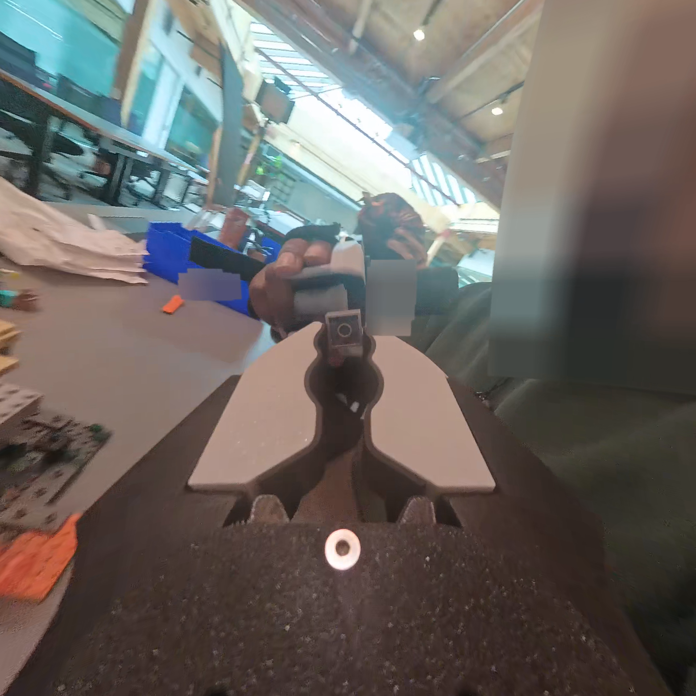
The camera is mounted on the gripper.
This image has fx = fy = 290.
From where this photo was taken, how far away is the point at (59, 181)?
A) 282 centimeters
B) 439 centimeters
A
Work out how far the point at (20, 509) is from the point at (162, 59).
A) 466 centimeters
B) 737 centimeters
B
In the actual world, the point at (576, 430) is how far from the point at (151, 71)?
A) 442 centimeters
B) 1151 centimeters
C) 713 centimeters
C
